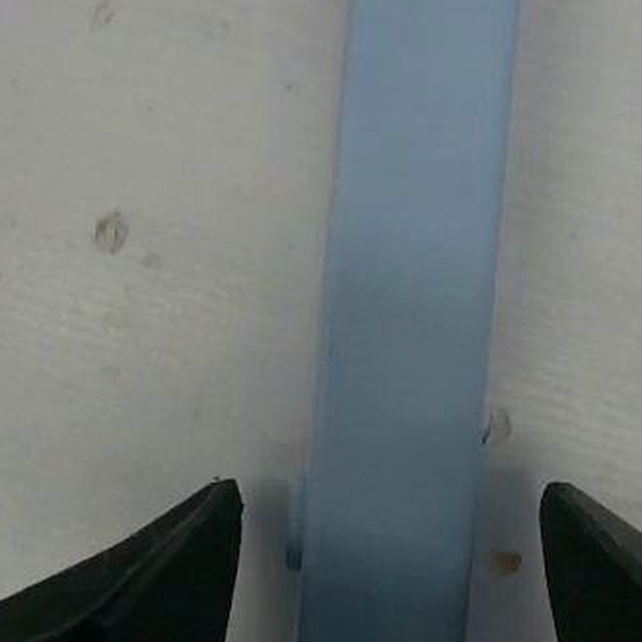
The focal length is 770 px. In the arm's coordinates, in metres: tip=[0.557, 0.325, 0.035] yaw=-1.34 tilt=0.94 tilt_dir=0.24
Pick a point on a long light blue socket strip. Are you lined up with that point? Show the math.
Long light blue socket strip: pixel (411, 320)
Where the gripper would land if lowered vertically: (389, 500)
Error right in the image ≈ 0.004 m
Error up in the image ≈ 0.031 m
Image right, in the arm's axes = (cos(yaw), sin(yaw)) = (cos(-1.34), sin(-1.34)) = (0.229, -0.973)
Image up, in the arm's axes = (-sin(yaw), cos(yaw)) = (0.973, 0.229)
Move = error right · image right + error up · image up = 0.004 · (0.229, -0.973) + 0.031 · (0.973, 0.229) = (0.031, 0.003) m
Target = tip + move = (0.557, 0.325) + (0.031, 0.003) = (0.588, 0.328) m
Distance to move = √(0.031² + 0.003²) = 0.031 m
Lined up (within 0.02 m)? 0.031 ≥ 0.02, so no
